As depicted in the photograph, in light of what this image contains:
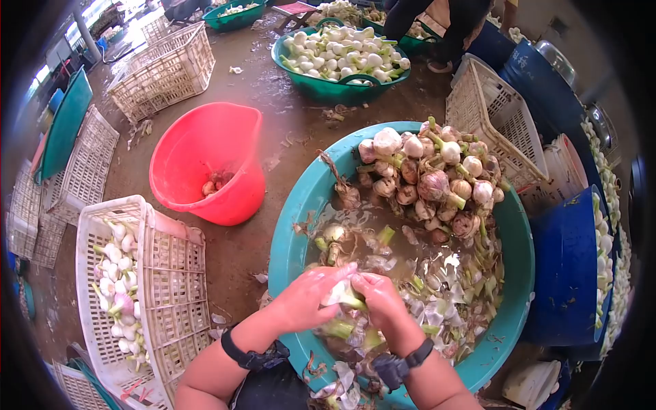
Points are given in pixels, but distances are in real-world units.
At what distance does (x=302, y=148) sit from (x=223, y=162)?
0.857 ft

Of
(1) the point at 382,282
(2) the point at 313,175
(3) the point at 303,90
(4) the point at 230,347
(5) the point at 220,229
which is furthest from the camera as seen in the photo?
(3) the point at 303,90

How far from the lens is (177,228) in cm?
41.9

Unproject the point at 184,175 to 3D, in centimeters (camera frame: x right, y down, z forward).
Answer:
(-39.0, -9.0, 48.7)

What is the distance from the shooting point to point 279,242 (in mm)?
372

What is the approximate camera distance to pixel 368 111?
0.767 m

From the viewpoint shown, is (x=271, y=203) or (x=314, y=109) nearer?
(x=271, y=203)

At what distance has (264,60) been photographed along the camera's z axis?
849 millimetres

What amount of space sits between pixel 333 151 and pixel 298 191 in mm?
118

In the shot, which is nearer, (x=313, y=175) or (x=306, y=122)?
(x=313, y=175)

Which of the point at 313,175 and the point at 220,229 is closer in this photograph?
the point at 313,175

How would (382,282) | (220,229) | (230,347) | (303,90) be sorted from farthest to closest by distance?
1. (303,90)
2. (220,229)
3. (382,282)
4. (230,347)

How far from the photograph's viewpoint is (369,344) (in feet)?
1.343

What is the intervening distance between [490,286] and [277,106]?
970 mm

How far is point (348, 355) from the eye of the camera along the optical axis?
0.396 meters

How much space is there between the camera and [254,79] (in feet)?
2.604

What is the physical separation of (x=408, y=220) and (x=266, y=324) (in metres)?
0.421

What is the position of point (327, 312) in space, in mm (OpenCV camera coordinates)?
(4, 155, 281)

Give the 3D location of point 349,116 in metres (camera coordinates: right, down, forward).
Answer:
(0.093, -0.347, 0.747)

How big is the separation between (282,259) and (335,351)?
266mm

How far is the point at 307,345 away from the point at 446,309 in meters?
0.361

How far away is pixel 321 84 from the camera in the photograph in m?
0.620

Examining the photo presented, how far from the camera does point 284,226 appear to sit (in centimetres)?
38.3
